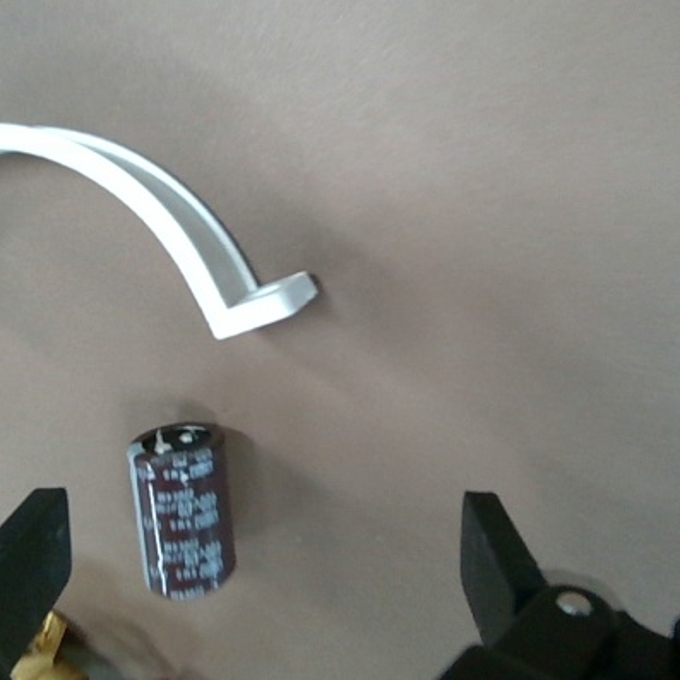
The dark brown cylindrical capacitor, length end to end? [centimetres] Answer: About 5.2 centimeters
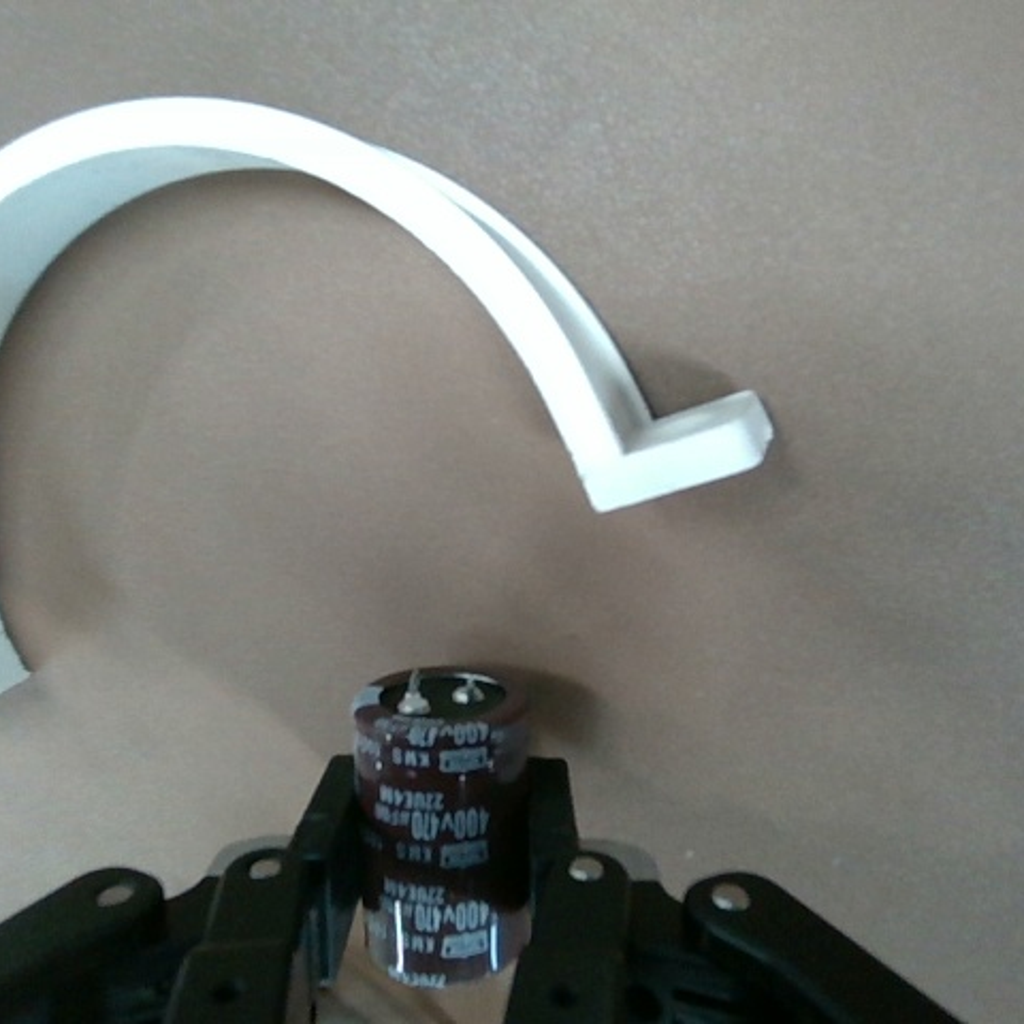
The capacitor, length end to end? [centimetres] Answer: About 5.2 centimeters
